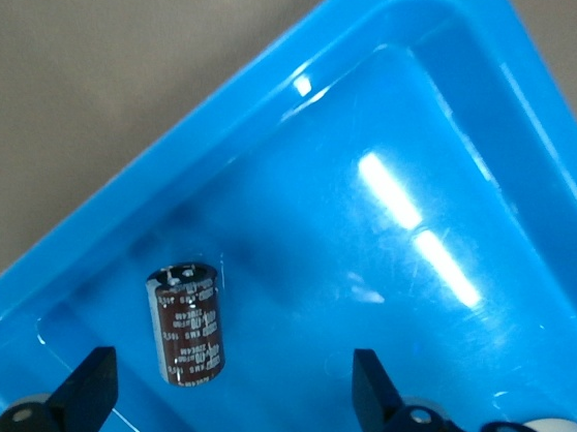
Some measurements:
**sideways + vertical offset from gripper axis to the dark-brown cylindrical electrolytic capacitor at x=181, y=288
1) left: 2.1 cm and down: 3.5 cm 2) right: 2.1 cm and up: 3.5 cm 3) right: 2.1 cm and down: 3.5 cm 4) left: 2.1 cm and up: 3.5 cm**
4

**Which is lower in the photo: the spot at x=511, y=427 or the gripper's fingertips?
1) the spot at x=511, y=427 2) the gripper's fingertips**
1

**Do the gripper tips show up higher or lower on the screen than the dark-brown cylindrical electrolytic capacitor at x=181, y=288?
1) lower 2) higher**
1

